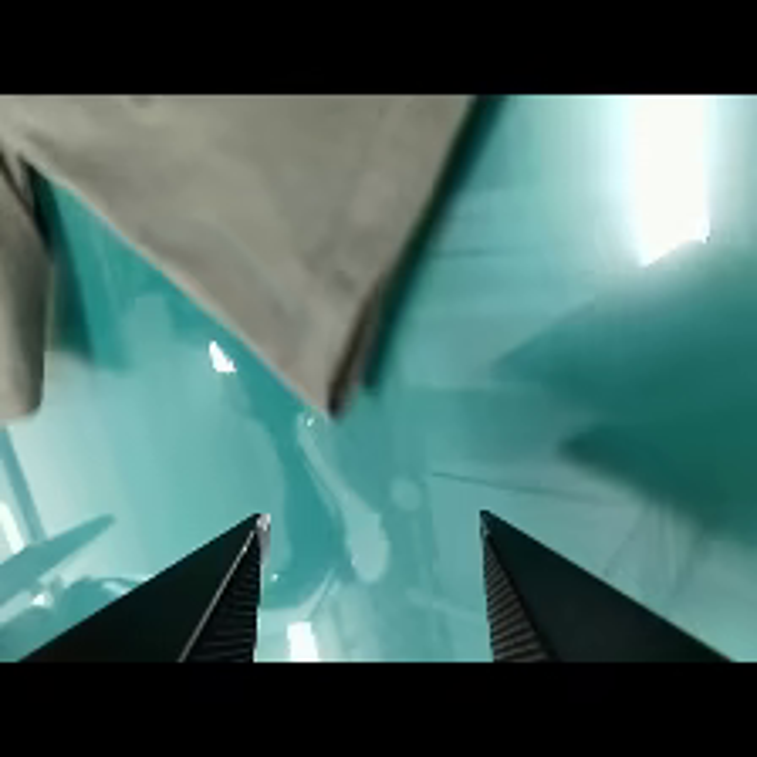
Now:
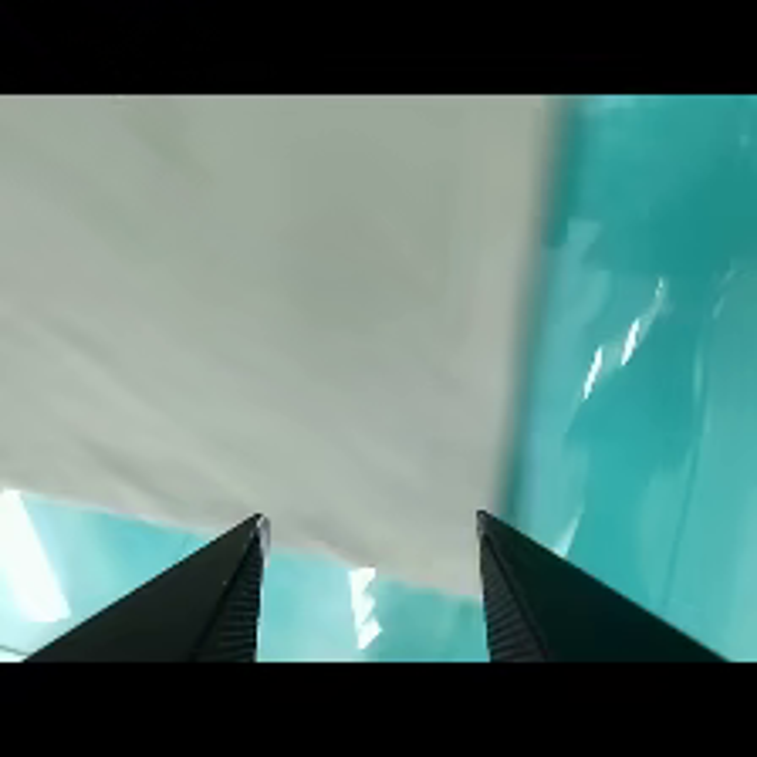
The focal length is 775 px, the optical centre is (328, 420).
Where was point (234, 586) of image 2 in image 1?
on the gripper
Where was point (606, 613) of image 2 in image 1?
on the gripper
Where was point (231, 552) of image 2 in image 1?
on the gripper
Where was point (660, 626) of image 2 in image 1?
on the gripper
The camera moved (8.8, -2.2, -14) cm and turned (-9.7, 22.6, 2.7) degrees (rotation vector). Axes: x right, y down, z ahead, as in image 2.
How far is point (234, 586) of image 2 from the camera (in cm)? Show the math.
In image 1: it moves with the camera, so can't triangulate
Estimated depth ≈ 13.9 cm
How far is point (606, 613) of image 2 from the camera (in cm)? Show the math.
In image 1: it moves with the camera, so can't triangulate
Estimated depth ≈ 11.5 cm
